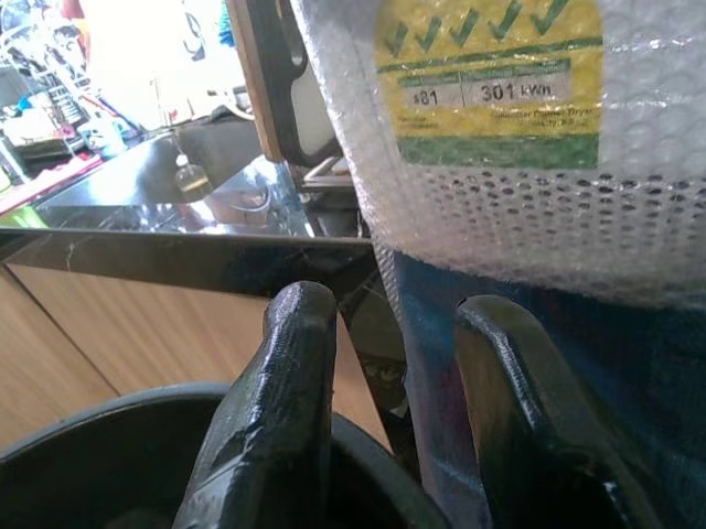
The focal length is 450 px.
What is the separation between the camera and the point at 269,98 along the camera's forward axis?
0.39m

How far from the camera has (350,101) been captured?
0.672ft

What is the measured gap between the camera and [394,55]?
0.17m

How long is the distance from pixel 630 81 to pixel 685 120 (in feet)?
0.07

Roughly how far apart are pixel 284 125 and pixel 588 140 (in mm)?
304

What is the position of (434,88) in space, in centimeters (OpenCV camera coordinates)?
(3.0, -6.7, 17.3)

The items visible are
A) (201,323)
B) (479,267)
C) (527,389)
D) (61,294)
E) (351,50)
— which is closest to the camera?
(527,389)

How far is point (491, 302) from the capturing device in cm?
9.1

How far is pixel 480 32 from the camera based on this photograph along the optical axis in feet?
0.49

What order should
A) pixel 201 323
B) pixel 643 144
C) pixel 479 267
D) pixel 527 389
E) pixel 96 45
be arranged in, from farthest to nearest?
pixel 96 45, pixel 201 323, pixel 479 267, pixel 643 144, pixel 527 389

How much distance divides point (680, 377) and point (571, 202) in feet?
0.35

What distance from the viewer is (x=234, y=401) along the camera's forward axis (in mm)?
66

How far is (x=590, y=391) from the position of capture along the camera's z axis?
6.8 cm

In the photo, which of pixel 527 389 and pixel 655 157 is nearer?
pixel 527 389

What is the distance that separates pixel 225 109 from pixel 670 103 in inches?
44.47

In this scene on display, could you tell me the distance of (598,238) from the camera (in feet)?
0.59

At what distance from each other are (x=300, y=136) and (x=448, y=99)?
0.888 feet

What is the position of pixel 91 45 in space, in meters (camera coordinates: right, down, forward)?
(-0.724, -0.593, 1.221)

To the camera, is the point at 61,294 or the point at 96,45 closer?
the point at 61,294

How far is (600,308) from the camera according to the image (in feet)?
0.68

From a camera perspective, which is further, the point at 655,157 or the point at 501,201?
the point at 501,201

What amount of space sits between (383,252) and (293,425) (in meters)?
0.26

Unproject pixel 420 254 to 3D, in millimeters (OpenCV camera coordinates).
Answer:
(35, -5, 249)
